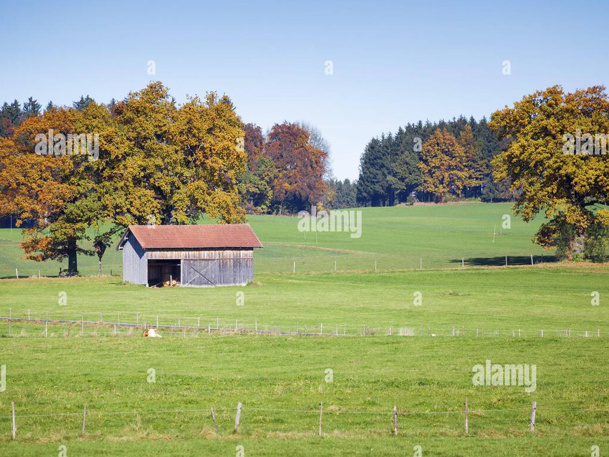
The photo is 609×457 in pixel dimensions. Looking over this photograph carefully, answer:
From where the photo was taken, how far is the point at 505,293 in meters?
69.5

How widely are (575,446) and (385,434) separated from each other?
5.95 meters

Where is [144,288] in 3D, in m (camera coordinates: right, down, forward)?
(-14.60, 5.50, 75.80)

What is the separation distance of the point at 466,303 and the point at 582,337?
17.3m

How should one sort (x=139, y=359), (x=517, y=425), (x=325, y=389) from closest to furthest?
(x=517, y=425), (x=325, y=389), (x=139, y=359)

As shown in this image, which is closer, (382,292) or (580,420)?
(580,420)

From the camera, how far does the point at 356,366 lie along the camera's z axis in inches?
1537

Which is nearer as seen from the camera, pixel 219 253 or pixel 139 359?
pixel 139 359

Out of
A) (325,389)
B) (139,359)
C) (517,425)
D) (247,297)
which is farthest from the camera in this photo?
(247,297)

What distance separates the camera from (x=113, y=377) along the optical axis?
36146 millimetres

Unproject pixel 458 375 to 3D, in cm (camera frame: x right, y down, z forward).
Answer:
(695, 665, 3696)

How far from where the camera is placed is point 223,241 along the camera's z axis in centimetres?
7914

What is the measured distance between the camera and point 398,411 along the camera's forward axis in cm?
3026

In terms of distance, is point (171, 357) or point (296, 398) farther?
point (171, 357)

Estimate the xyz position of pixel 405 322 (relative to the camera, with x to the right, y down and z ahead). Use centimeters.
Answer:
(661, 613, 5362)

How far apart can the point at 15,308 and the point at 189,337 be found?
66.3 ft

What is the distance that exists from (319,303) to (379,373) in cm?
2733

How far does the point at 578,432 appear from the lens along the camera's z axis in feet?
88.9

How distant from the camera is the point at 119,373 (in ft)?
122

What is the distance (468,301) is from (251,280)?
23.3 m

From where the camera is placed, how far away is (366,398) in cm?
3247

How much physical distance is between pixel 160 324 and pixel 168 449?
27847 mm

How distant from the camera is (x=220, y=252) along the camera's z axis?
258ft
